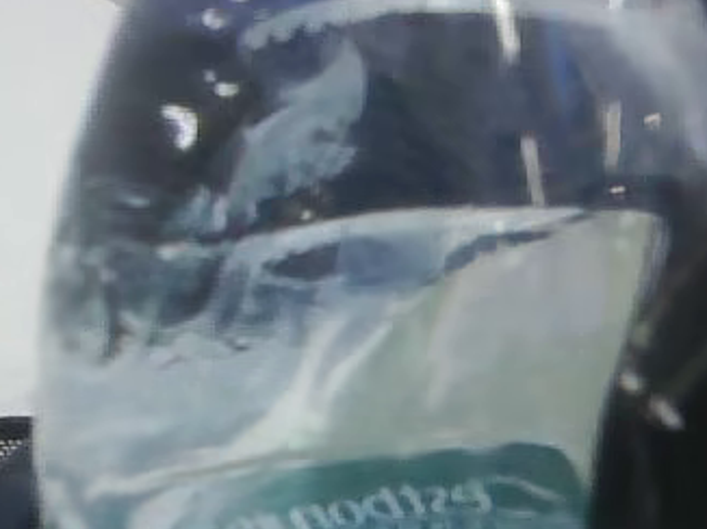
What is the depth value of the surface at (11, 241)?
Maybe 66.3 cm.
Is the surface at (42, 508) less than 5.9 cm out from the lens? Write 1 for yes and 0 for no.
0
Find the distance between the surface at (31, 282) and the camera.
62.8 cm or so.
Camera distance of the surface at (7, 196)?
70.8 cm.
